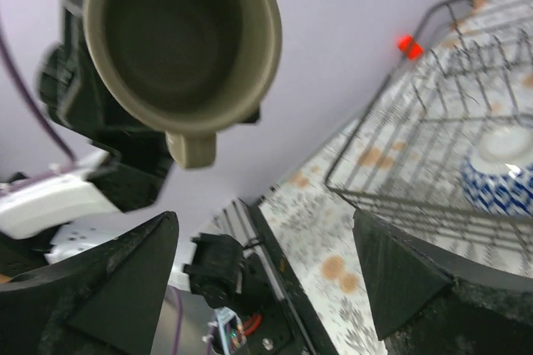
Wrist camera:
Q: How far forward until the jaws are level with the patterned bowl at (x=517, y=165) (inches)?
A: Approx. 5.4 inches.
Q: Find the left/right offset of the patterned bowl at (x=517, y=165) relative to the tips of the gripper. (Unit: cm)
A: Right by 25.5 centimeters.
